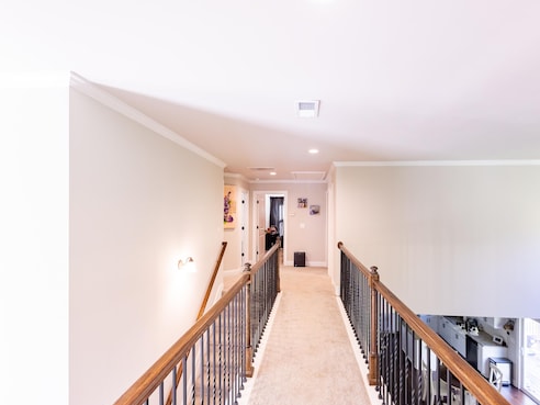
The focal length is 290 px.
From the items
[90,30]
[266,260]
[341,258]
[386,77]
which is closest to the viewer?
[90,30]

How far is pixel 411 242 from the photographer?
16.9 ft

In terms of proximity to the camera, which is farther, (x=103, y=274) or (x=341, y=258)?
(x=341, y=258)

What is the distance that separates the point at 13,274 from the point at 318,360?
259 centimetres

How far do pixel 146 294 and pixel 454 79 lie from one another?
315cm

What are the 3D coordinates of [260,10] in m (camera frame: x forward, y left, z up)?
(1.29, 0.04, 0.83)

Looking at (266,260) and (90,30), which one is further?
(266,260)

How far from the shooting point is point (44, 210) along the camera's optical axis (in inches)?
76.3

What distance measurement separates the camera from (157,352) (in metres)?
3.12

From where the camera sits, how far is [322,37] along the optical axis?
148 cm

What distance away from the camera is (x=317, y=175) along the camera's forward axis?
697 centimetres

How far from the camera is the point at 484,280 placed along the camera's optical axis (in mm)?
4996

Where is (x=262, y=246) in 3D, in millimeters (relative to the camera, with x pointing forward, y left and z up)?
(9240, 201, -1390)

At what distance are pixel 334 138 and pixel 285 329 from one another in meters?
2.43

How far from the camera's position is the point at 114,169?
96.2 inches

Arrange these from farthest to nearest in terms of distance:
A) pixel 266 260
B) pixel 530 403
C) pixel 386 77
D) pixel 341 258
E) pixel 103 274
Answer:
pixel 530 403 > pixel 341 258 > pixel 266 260 > pixel 103 274 > pixel 386 77

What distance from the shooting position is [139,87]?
214cm

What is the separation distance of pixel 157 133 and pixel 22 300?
6.15ft

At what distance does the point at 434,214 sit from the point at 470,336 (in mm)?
5298

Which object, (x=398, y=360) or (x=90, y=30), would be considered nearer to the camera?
(x=90, y=30)

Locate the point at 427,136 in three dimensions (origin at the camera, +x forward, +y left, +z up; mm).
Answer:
(3406, -1847, 766)

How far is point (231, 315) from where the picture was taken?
252 cm

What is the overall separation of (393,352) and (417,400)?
1.46 ft
